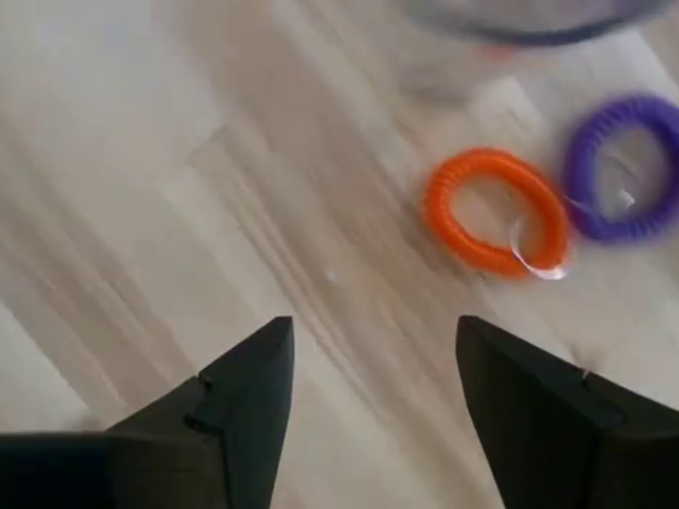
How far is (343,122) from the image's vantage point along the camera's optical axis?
0.582ft

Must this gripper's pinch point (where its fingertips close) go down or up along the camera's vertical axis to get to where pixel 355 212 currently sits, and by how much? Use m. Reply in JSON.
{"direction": "up", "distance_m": 0.035}

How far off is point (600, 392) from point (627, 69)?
147mm

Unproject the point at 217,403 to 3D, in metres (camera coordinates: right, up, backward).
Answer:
(-0.017, -0.021, -0.065)

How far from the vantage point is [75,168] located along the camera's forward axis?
0.186 m

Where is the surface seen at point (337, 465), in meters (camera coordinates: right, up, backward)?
(-0.001, -0.089, -0.194)

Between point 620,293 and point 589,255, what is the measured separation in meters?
0.019

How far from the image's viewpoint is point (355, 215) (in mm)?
181

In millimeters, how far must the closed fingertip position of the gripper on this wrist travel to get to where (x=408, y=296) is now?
76

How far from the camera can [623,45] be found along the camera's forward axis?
0.549ft

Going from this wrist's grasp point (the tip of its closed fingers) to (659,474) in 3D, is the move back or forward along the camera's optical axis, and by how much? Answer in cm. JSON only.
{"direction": "back", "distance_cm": 5.9}

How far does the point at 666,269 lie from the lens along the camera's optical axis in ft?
0.575

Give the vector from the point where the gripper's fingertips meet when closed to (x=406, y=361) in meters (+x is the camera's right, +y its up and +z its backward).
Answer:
(0.018, -0.024, -0.077)

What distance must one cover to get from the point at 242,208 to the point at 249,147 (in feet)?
0.079

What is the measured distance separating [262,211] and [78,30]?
0.102 m

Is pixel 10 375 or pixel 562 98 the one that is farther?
pixel 10 375

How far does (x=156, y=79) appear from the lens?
0.180m

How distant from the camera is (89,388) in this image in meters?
0.197

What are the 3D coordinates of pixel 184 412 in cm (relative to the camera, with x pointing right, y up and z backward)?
(-2.1, -2.1, -6.2)

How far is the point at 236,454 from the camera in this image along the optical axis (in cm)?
6.4

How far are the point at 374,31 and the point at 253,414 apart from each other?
0.495 feet

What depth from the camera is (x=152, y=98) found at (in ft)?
0.594

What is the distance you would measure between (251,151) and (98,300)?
9.0cm
